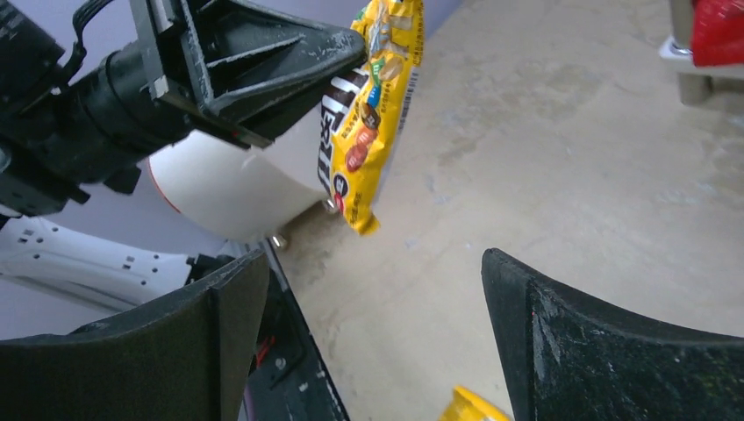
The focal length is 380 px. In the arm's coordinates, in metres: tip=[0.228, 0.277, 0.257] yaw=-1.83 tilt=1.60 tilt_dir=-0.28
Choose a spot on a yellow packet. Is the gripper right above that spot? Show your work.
Yellow packet: at (365, 103)
Where the gripper would land: (564, 399)
Error right in the image ≈ 0.009 m, ignoring height (the point only appears left of the landing spot because of the viewpoint)
Error up in the image ≈ 0.070 m
Image right, in the arm's axes = (cos(yaw), sin(yaw)) = (cos(-1.83), sin(-1.83)) = (-0.256, -0.967)
Image up, in the arm's axes = (-sin(yaw), cos(yaw)) = (0.967, -0.256)
Move = error right × image right + error up × image up = 0.009 × (-0.256, -0.967) + 0.070 × (0.967, -0.256) = (0.065, -0.027) m
Goal = tip + move = (0.228, 0.277) + (0.065, -0.027) = (0.293, 0.250) m
Length of the move = √(0.065² + (-0.027)²) = 0.070 m
Lined up (within 0.02 m)? 0.070 ≥ 0.02, so no
